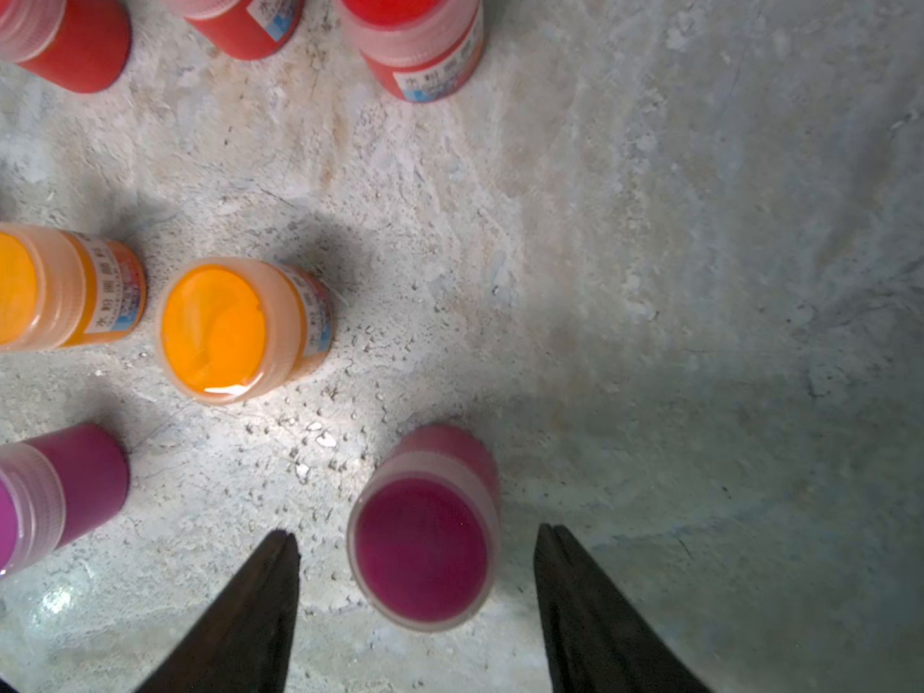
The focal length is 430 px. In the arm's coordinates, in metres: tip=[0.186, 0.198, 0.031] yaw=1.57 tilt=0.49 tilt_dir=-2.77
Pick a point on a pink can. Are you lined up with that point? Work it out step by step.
Pink can: at (420, 550)
Going straight down, the gripper lands at: (409, 551)
Offset right in the image ≈ 0.004 m
Offset up in the image ≈ 0.005 m
Image right, in the arm's axes = (cos(yaw), sin(yaw)) = (cos(1.57), sin(1.57)) = (0.001, 1.000)
Image up, in the arm's axes = (-sin(yaw), cos(yaw)) = (-1.000, 0.001)
Move = offset right × image right + offset up × image up = 0.004 × (0.001, 1.000) + 0.005 × (-1.000, 0.001) = (-0.005, 0.004) m
New position = tip + move = (0.186, 0.198) + (-0.005, 0.004) = (0.181, 0.202) m
Distance to move = √((-0.005)² + 0.004²) = 0.006 m
Lined up (within 0.02 m)? 0.006 < 0.02, so yes
